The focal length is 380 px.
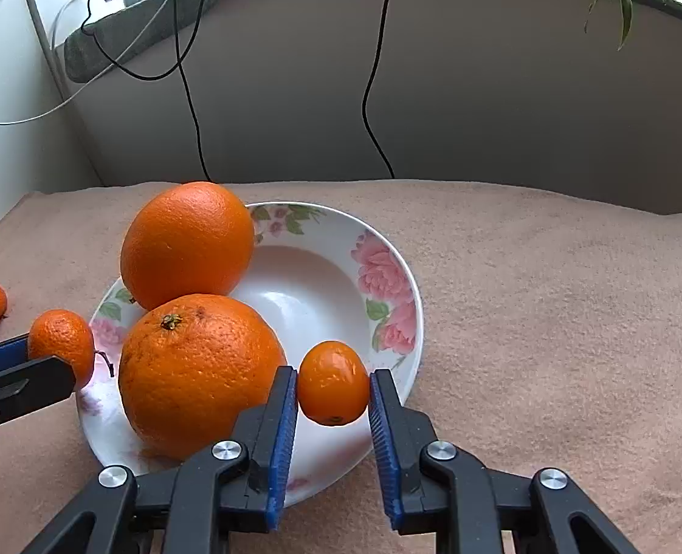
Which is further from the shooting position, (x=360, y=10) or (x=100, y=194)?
(x=100, y=194)

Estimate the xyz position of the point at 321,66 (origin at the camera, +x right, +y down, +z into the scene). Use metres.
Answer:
(-0.019, -0.220, 0.347)

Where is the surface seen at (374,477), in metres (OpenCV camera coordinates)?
(0.015, 0.083, 0.139)

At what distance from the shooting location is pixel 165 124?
1.422ft

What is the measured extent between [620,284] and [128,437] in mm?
286

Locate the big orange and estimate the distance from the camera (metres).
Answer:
(187,245), 0.158 metres

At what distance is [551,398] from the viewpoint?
15.1 centimetres

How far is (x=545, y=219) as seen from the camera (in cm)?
23.6

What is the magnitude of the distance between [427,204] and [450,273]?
68 mm

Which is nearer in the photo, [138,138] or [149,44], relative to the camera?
[149,44]

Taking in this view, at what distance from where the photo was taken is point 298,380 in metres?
0.115

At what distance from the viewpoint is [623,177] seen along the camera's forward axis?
1.136 feet

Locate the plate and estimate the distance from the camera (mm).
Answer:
[391, 290], 174 mm

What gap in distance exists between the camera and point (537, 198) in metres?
0.254

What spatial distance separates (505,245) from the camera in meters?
0.223

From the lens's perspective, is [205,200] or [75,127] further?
[75,127]

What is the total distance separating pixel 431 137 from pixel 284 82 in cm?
17.1

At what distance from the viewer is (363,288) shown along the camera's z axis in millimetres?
186

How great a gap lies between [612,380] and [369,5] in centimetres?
36.3
